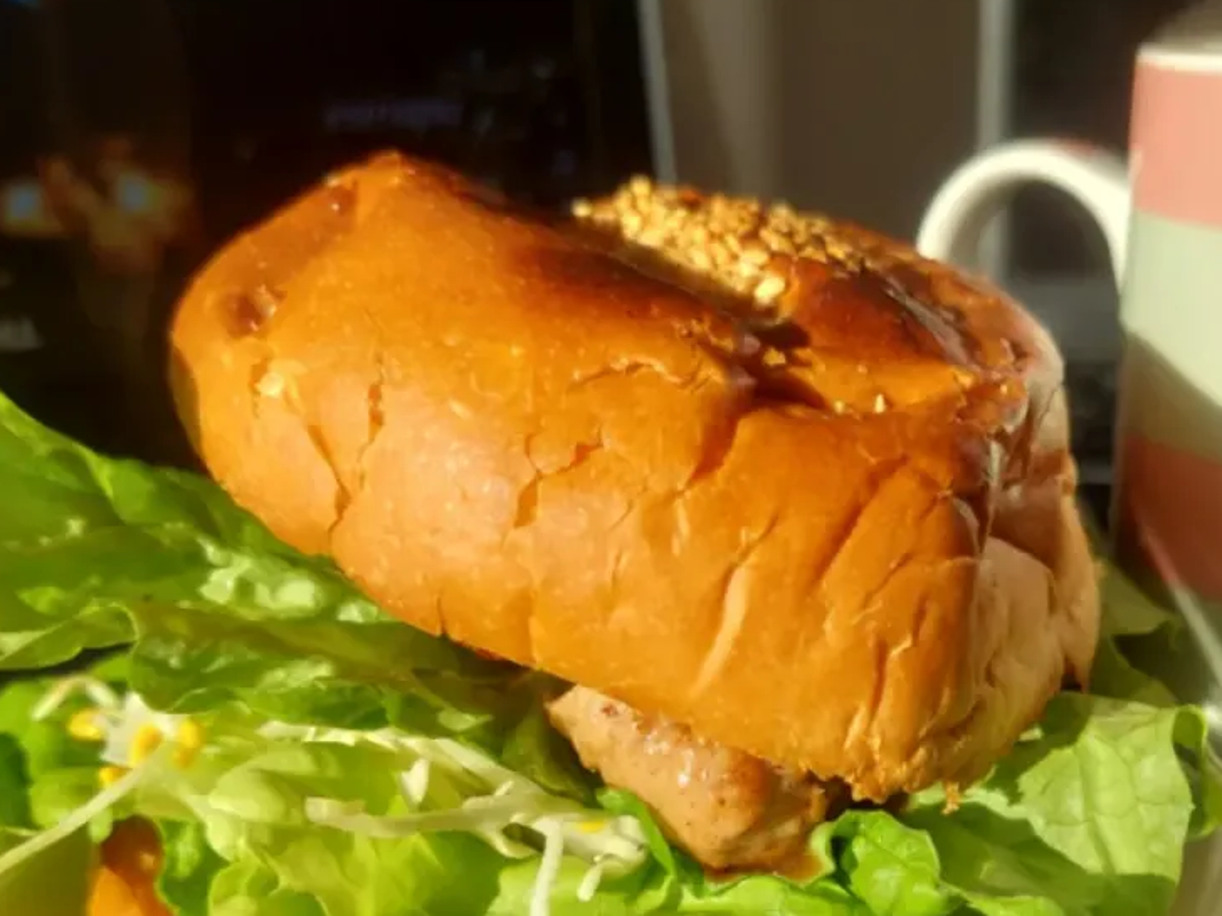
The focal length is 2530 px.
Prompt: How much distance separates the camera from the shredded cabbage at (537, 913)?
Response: Approximately 30.2 centimeters.

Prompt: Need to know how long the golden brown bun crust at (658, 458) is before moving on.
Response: Around 10.8 centimeters long.

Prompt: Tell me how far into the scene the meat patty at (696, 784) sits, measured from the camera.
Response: 30.4 centimeters.

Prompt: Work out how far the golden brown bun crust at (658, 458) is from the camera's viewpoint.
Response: The camera is 27.6 centimeters from the golden brown bun crust at (658, 458).

